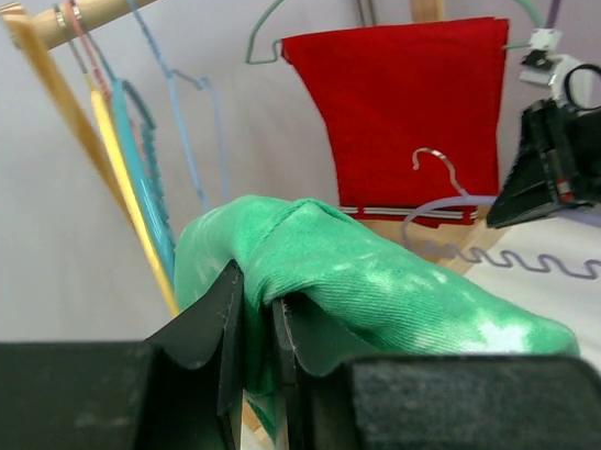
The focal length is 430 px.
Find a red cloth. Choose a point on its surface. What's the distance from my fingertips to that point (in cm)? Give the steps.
Where the fingertips would meet: at (257, 270), depth ≈ 14.9 cm
Red cloth: at (397, 90), depth ≈ 58.5 cm
Forward = object depth − fingertip depth = 58.5 − 14.9 = 43.6 cm
Right of the fingertips ≈ 19.4 cm
Down from the fingertips ≈ -18.9 cm
Distance = √(forward² + right² + down²) = √(43.6² + 19.4² + (-18.9)²) = 51.3 cm
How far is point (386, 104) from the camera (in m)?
0.603
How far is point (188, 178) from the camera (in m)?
0.750
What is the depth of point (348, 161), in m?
0.688
